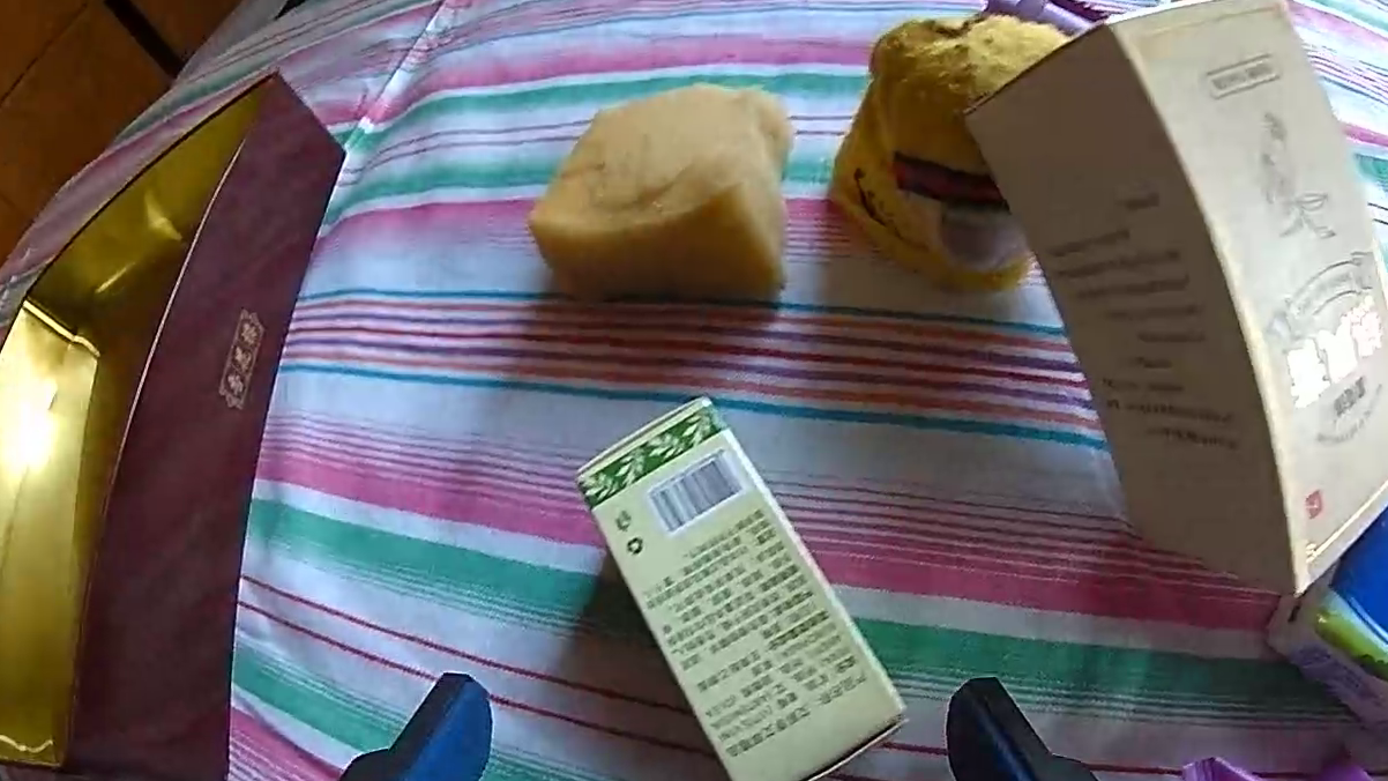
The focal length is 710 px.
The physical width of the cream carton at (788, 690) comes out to 30 millimeters.
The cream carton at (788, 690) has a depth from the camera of 113 millimeters.
